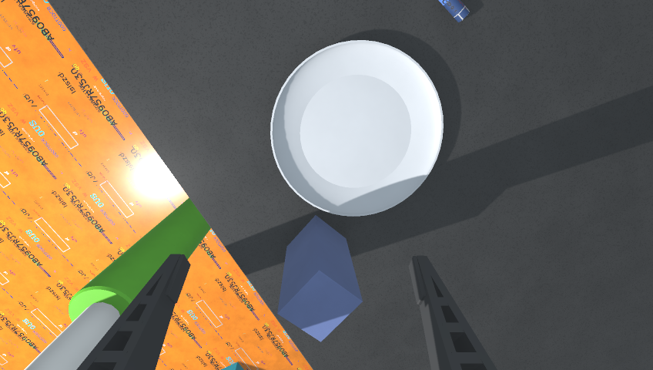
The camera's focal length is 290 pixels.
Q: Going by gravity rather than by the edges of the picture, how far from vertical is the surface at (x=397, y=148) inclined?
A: about 90°
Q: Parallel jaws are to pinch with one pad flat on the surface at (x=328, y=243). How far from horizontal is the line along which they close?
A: about 0°
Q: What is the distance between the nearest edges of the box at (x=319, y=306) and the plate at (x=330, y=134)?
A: about 0.015 m
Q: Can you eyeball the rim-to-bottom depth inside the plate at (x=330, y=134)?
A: about 0.015 m
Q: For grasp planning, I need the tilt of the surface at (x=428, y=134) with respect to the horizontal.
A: about 21°
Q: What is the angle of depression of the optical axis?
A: about 73°
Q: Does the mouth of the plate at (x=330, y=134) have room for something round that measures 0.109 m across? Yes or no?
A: yes
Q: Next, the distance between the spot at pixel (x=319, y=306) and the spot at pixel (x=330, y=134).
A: about 0.193 m
